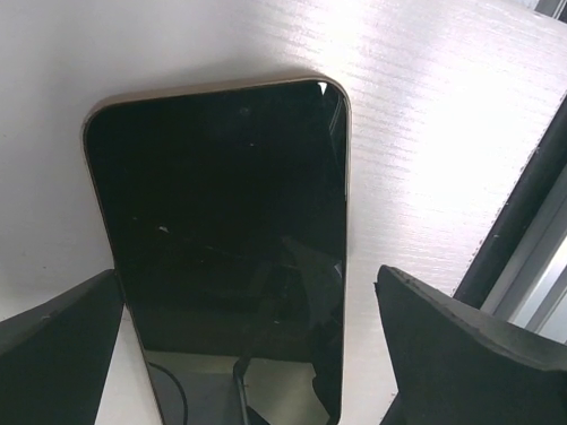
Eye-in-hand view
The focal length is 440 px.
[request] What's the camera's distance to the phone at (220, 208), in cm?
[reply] 13.8
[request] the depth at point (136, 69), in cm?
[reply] 11.9
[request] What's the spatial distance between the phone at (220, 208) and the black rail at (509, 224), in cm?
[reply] 13.2
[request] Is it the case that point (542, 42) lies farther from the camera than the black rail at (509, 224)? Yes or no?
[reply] No
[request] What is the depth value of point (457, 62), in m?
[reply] 0.143
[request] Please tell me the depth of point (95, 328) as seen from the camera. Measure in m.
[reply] 0.119
